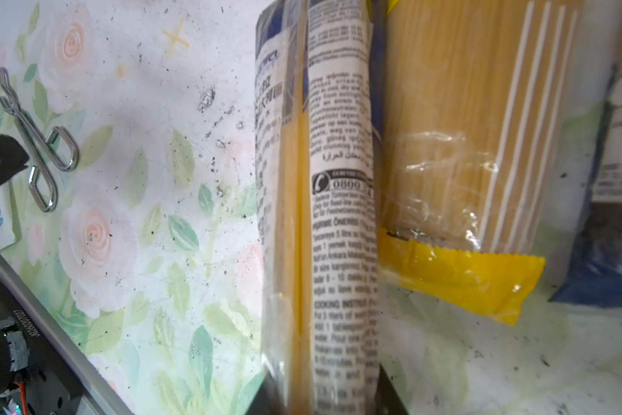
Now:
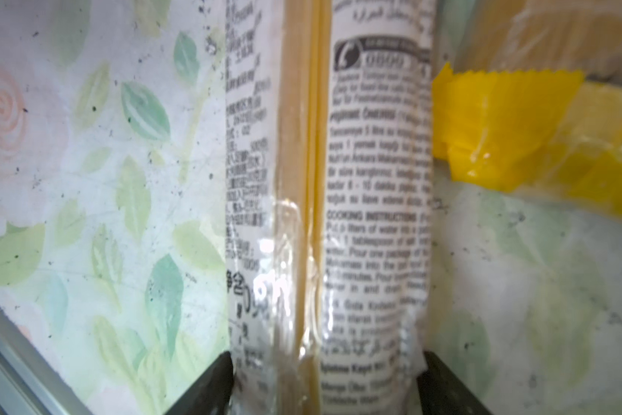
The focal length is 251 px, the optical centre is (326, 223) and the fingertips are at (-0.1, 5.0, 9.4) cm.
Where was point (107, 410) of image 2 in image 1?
out of view
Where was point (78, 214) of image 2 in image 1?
[145, 301]
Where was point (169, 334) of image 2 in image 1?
[206, 381]
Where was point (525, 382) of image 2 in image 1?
[431, 401]
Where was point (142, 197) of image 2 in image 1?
[184, 288]
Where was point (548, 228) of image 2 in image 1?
[427, 297]
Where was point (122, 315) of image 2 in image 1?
[175, 369]
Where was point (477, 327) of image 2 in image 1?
[396, 364]
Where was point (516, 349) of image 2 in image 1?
[422, 378]
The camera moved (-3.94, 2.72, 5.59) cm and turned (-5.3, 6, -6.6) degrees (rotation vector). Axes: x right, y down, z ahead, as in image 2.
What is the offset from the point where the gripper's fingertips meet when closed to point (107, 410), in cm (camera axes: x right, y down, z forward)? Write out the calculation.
In image 1: out of view, so can't triangulate
Depth by eye ≈ 14.0 cm
Right of the camera ≈ -12.2 cm
Down from the camera ≈ 9.7 cm
From the fingertips = (right, down, depth) - fingertips = (-12.2, 9.7, 14.0) - (-0.1, 5.0, 9.4) = (-12.1, 4.7, 4.6) cm
Would closing now pinch that exact spot? no
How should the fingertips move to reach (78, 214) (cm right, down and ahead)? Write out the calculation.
In image 1: (145, 301)
Lens distortion: small, but non-square pixels can throw off triangulation
Depth by eye ≈ 13.7 cm
Right of the camera = (x - centre x) * depth / focal length = (78 - 326) * 13.7 / 251 = -13.5 cm
Down from the camera = (y - centre y) * depth / focal length = (214 - 223) * 13.7 / 251 = -0.5 cm
From the fingertips = (right, down, depth) - fingertips = (-13.5, -0.5, 13.7) - (-0.1, 5.0, 9.4) = (-13.4, -5.5, 4.3) cm
Would closing now pinch that exact spot? no
